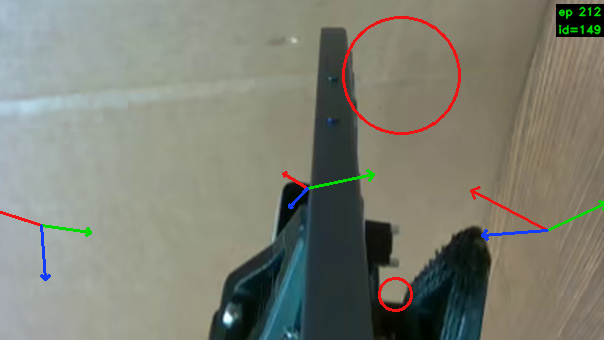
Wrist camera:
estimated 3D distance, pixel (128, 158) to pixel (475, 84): 32.0cm
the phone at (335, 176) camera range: 10.0cm
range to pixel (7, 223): 48.5cm
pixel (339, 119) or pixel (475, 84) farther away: pixel (475, 84)
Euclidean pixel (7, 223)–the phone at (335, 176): 47.2cm
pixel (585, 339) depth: 43.7cm
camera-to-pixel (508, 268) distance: 56.1cm
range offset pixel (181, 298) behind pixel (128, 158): 13.6cm
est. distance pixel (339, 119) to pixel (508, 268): 51.4cm
